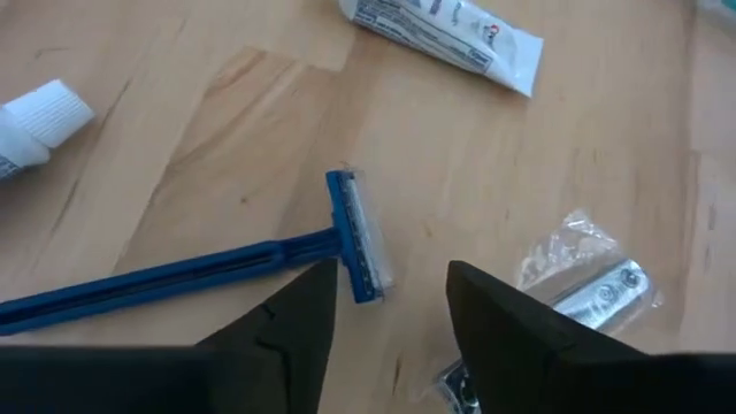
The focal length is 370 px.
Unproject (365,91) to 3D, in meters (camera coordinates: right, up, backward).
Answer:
(0.000, 0.046, -0.144)

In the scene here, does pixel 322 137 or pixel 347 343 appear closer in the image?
pixel 347 343

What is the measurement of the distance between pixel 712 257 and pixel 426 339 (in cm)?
10.7

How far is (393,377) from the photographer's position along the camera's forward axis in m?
0.11

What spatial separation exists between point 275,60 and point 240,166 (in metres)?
0.05

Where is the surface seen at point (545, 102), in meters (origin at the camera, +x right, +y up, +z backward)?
(0.072, 0.042, -0.147)

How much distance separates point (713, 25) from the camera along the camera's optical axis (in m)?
0.16

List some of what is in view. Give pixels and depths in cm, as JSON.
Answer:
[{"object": "blue razor", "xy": [230, 267], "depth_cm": 12.0}, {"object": "nearby toothpaste tube", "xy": [443, 37], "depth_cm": 13.9}]

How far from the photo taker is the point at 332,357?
0.12m

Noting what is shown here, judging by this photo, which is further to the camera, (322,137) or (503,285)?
(322,137)

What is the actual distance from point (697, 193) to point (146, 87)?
21.1 cm

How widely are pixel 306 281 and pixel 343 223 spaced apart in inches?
1.54

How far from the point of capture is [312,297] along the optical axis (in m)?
0.08

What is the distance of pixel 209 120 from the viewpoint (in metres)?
0.14

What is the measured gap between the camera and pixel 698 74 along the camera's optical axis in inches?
6.07

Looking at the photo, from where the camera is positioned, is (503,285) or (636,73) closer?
(503,285)

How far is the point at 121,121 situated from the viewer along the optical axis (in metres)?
0.14

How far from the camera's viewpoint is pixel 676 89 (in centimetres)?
15.1
